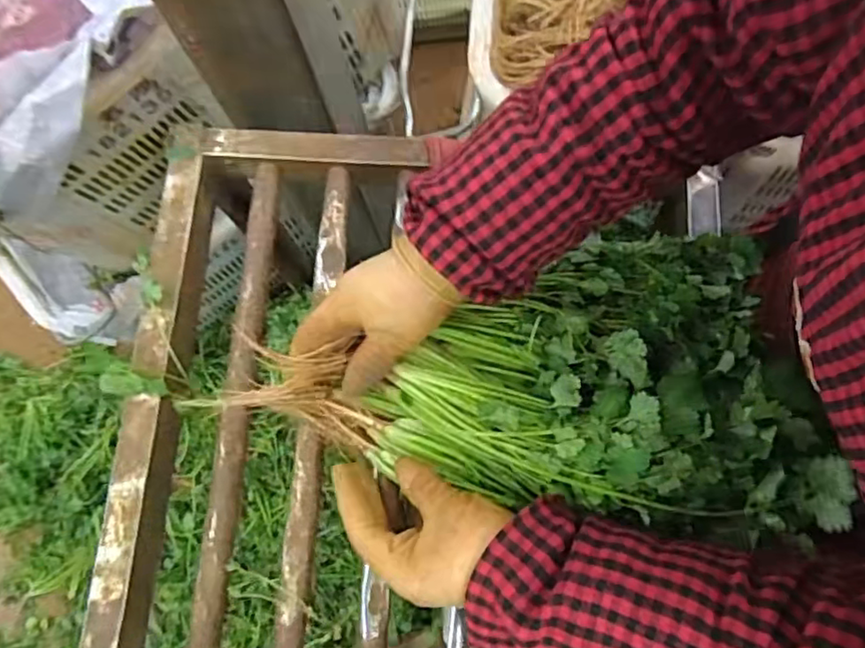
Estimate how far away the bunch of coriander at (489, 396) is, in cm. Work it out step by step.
Edge pixels: (182, 404), (856, 494)
Physical span ≈ 46.8 cm
Span in pixels = √((856 − 182)² + (494 − 404)²) = 680 px
Focal length ≈ 620 px
Distance = focal length × physical span / span in pixels = 620 × 46.8 / 680 = 42.7 cm
